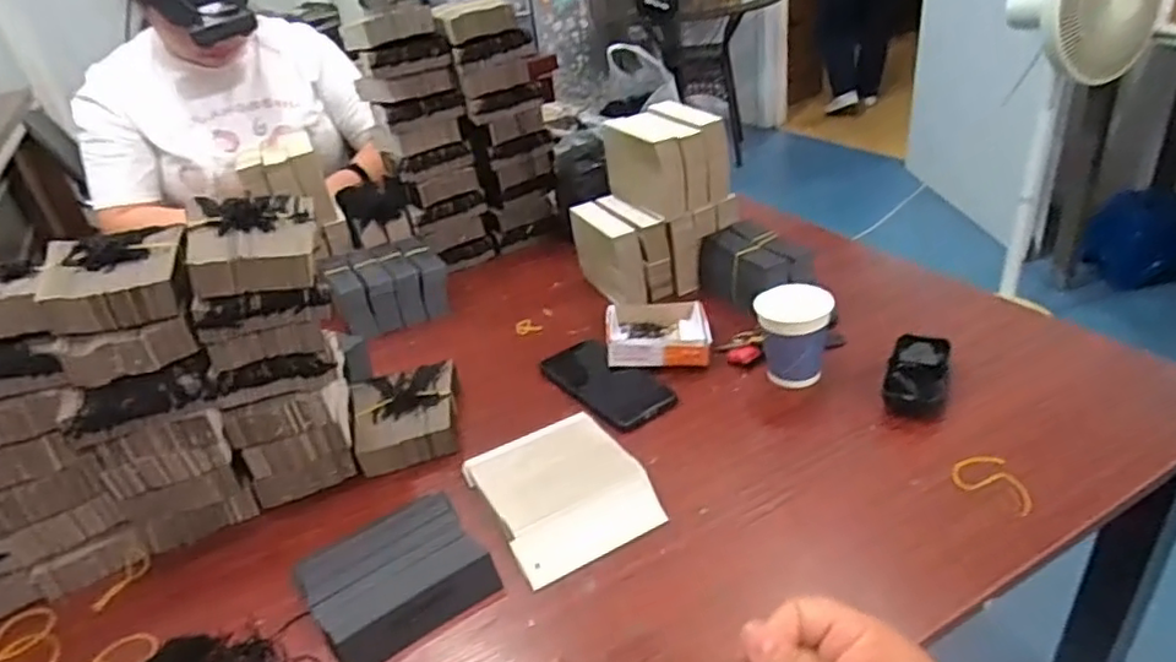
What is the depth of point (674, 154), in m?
0.881
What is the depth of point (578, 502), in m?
0.629
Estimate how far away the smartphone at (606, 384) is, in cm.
79.8
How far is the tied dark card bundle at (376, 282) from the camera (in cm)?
103.0
